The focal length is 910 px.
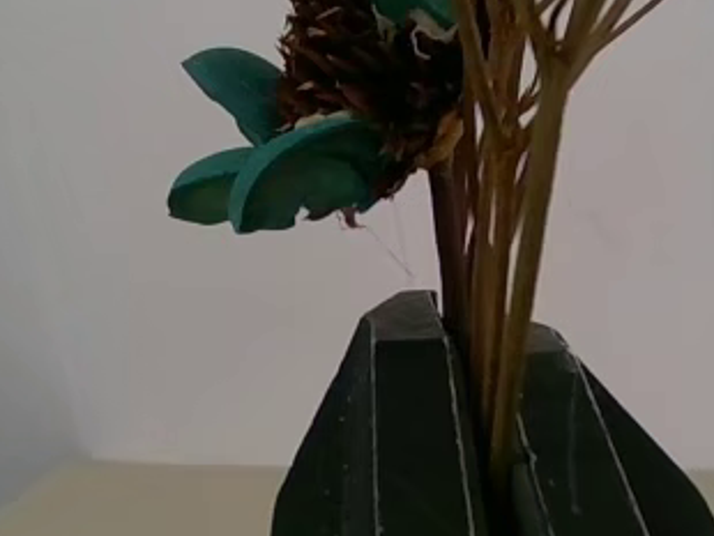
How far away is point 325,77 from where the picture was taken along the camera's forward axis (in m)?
0.09

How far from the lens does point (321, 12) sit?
0.09m

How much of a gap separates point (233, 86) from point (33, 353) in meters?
0.83

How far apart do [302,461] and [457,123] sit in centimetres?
3.5

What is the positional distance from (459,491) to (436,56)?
43 mm

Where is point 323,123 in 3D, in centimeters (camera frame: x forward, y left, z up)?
(8.8, 0.3, 1.4)

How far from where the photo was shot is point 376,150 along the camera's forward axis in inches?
3.51

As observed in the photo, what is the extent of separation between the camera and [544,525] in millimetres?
63

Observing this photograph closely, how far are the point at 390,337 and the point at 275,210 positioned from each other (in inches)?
0.72

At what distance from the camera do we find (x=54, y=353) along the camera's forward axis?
860 mm

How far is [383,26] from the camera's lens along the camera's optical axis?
0.09 meters

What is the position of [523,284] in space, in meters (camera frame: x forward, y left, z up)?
(0.076, -0.014, -0.001)

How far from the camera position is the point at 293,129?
9.8 cm

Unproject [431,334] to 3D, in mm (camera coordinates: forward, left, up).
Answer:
(82, -7, -6)

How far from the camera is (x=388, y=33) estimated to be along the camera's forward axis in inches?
3.48

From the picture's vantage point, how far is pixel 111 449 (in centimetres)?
85.0
